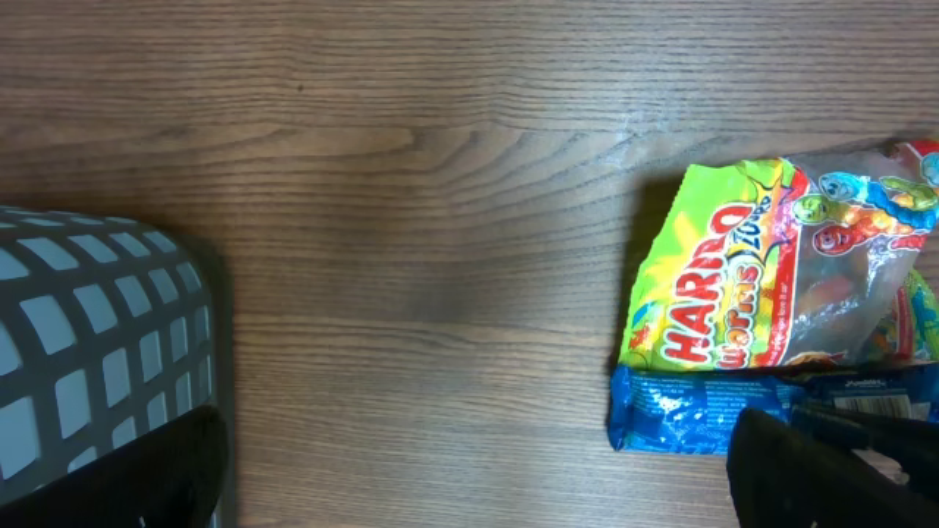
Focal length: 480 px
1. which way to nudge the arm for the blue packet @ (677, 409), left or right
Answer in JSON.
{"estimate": "right"}
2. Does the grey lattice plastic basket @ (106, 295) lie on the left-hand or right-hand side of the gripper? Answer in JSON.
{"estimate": "left"}
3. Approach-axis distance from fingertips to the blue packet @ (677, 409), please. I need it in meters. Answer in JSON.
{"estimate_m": 0.144}
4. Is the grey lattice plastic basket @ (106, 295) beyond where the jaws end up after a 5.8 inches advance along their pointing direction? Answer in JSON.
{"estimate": false}
